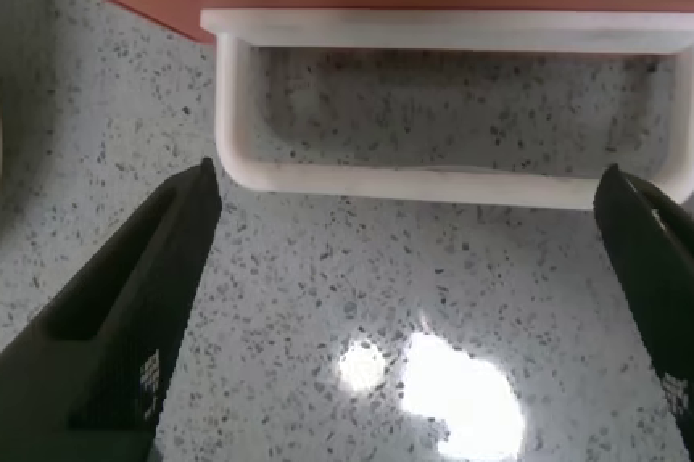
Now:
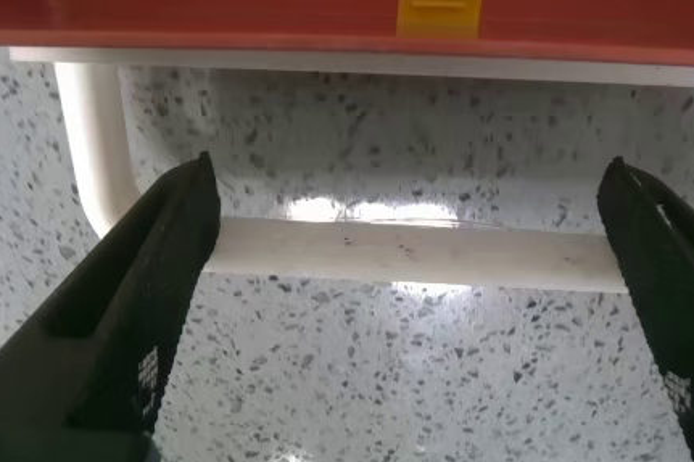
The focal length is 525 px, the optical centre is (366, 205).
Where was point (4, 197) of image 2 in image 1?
hidden
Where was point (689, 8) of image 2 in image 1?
[601, 306]
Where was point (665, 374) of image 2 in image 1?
on the gripper
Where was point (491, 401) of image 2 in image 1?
out of view
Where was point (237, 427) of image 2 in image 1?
out of view
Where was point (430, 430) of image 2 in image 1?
out of view
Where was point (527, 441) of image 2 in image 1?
out of view
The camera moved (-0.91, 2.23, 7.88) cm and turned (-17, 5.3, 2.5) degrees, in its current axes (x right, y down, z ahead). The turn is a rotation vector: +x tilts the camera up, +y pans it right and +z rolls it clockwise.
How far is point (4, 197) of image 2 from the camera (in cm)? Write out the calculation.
In image 1: hidden, so can't triangulate
Estimated depth ≈ 15.3 cm
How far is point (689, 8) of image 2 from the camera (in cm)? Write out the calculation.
In image 1: (601, 306)
Lens distortion: small
Corrected for the turn = (601, 306) rotated by (17, -5.3, -2.5) degrees = (543, 139)
Disparity in x = 543 - 689 = -146 px
Pixels from centre = 543 - 366 = 177 px
Depth = (focal length * move right - pixels from centre * move ahead) / disparity = (525 * (-0.91) - 177 * 7.88) / (-146) = (-477.75 - 1394.76) / (-146) = -1872.51 / (-146) = 12.8 cm
